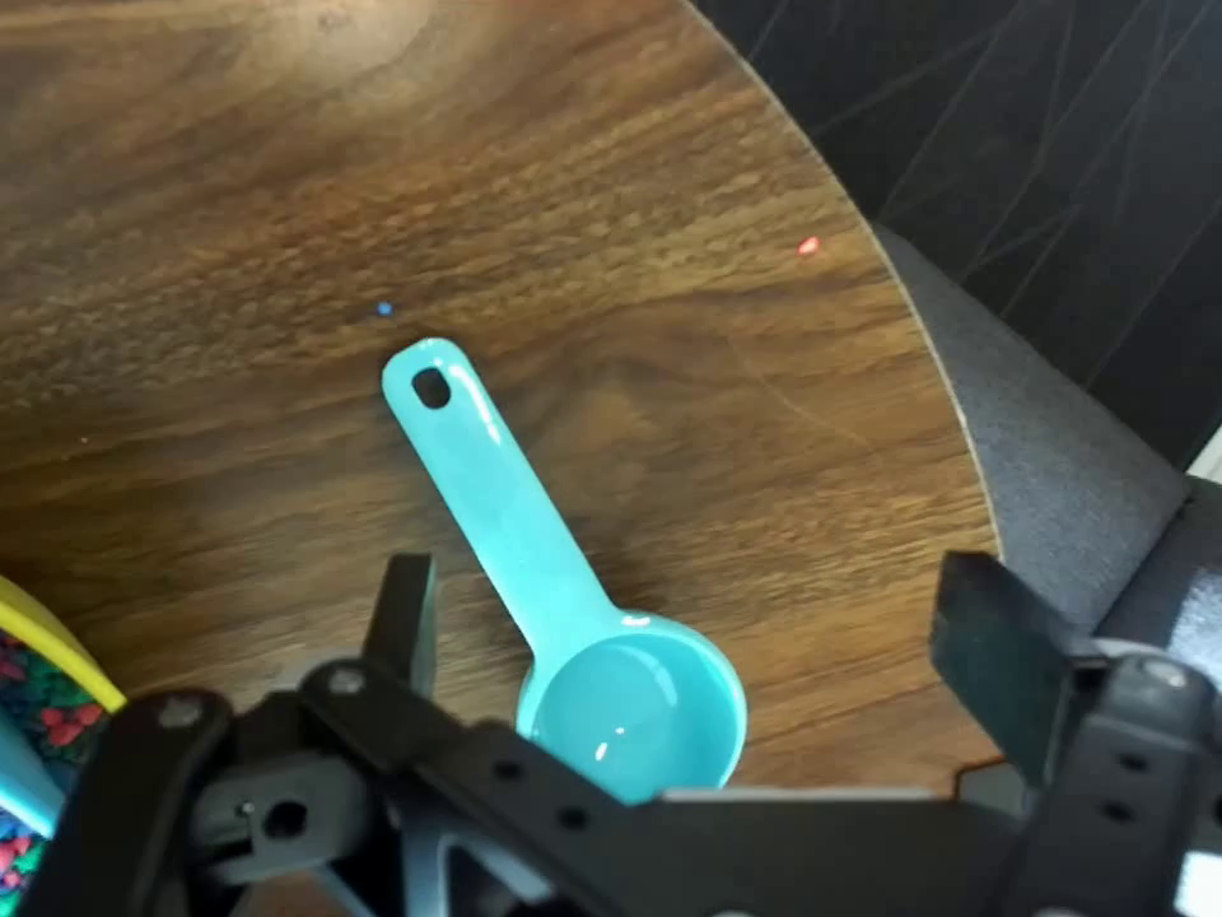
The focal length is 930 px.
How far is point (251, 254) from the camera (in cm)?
21.8
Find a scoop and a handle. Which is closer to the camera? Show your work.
Scoop: at (630, 689), depth ~ 26.2 cm
Handle: at (461, 437), depth ~ 23.1 cm
Compare the depths: 23.1 < 26.2
Closer to the camera: handle
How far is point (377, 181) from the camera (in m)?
0.219
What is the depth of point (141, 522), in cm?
23.4
